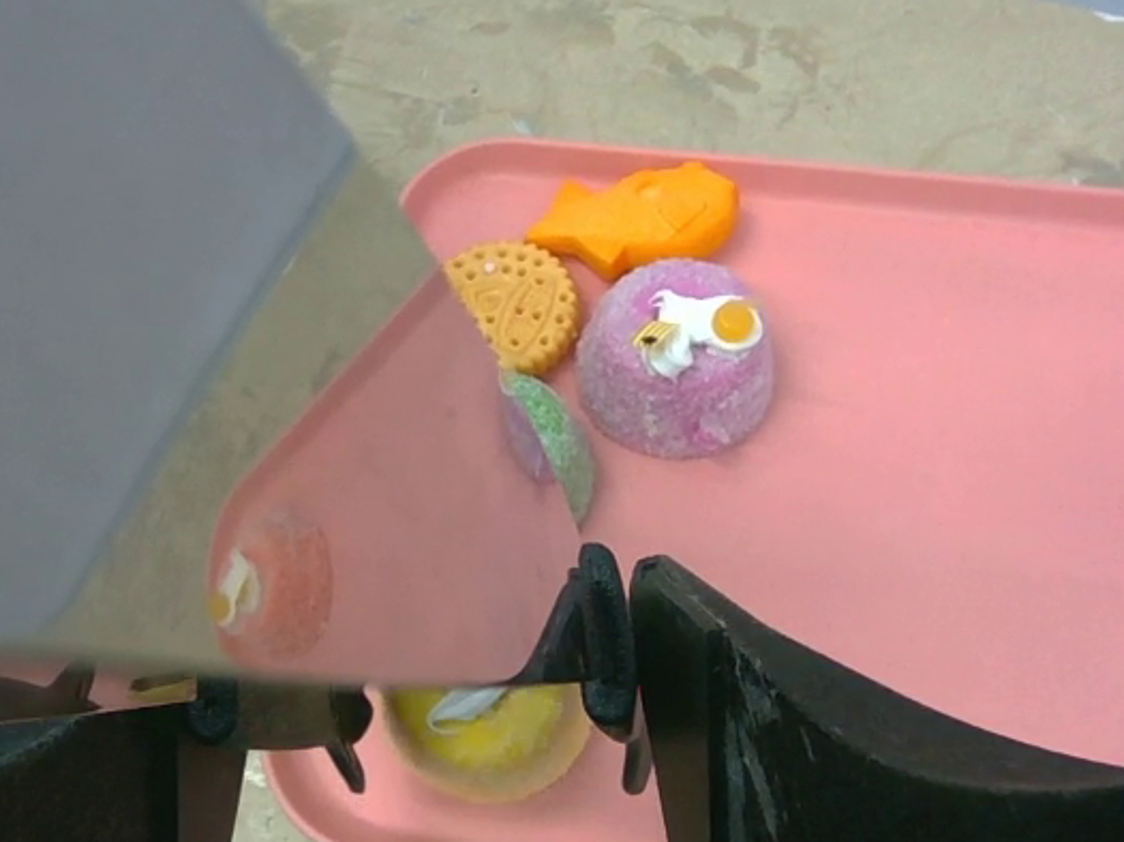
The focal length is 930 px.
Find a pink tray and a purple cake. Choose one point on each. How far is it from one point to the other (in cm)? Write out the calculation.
Pink tray: at (1011, 536), depth ≈ 24.5 cm
Purple cake: at (677, 361), depth ≈ 23.6 cm
Offset in the image plane ≈ 10.2 cm
Depth offset = 24.5 - 23.6 = 0.9 cm
Distance = √(offset in the image plane² + depth offset²) = √(10.2² + 0.9²) = 10.2 cm
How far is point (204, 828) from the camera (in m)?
0.111
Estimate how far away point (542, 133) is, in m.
0.315
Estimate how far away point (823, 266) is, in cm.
28.1
